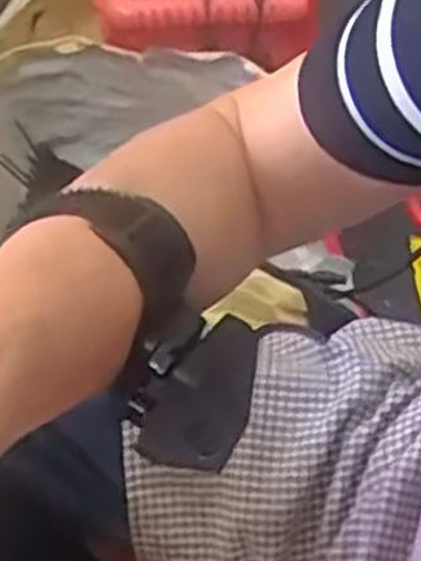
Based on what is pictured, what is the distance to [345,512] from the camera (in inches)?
20.72

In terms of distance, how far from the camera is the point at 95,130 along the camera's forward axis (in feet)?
2.924

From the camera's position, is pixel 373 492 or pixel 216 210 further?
pixel 373 492

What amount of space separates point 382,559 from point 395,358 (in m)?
0.126

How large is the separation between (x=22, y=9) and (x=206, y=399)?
0.657 meters

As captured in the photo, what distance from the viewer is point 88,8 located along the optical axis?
0.934m

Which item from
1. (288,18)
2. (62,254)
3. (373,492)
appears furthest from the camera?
(288,18)

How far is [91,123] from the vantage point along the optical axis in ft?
2.912

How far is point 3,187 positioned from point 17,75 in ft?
0.332

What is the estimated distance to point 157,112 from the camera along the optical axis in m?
0.833

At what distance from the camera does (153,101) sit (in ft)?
2.700

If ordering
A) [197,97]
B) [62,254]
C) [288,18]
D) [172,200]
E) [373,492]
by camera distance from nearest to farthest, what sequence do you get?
[62,254]
[172,200]
[373,492]
[197,97]
[288,18]

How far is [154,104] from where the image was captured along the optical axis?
0.826 m

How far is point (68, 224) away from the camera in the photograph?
287 mm

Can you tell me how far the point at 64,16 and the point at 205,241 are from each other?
627 millimetres

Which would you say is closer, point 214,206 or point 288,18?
point 214,206

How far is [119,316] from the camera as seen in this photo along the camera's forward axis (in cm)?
28.2

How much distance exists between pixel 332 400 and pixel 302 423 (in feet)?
0.073

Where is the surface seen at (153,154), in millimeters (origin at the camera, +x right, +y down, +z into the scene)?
(-22, -49, 346)

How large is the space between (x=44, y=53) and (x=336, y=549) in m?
0.507

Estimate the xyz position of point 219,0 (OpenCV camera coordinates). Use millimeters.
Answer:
(11, -330, 1052)

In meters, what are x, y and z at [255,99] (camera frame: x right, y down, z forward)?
(0.019, -0.074, 0.367)
